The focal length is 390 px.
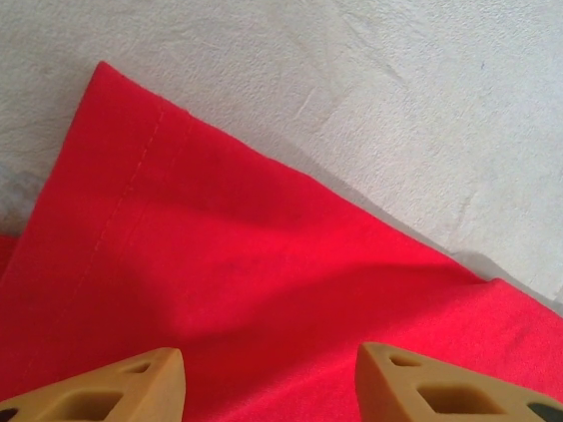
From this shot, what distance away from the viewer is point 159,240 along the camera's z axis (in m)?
0.092

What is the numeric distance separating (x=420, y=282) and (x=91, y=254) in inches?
4.70

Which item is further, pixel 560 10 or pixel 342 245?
pixel 560 10

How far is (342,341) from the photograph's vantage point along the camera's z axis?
12.8 cm

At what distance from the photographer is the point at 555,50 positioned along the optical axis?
0.552 feet

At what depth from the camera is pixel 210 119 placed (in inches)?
3.96

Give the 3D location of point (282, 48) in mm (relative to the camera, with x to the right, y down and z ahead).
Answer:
(0, -44, 106)

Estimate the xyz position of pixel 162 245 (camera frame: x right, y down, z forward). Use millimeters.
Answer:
(-29, 8, 93)

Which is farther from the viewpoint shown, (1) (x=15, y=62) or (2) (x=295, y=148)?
(2) (x=295, y=148)

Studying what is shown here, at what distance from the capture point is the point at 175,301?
0.099 metres

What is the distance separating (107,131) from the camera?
81mm

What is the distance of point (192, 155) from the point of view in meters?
0.088

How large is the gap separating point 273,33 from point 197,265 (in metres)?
0.064

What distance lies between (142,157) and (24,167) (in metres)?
0.026

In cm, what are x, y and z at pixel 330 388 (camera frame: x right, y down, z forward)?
(1.7, 6.0, 13.0)

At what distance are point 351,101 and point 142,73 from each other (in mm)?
63

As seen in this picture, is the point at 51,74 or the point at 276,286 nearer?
the point at 51,74

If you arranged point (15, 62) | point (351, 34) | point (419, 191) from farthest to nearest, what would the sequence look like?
point (419, 191), point (351, 34), point (15, 62)

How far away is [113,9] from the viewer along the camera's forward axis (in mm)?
83

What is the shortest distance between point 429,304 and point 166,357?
0.349 ft

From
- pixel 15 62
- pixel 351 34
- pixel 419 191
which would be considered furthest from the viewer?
pixel 419 191

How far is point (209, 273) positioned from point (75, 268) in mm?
33

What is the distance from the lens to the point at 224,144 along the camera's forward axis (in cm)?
9.2
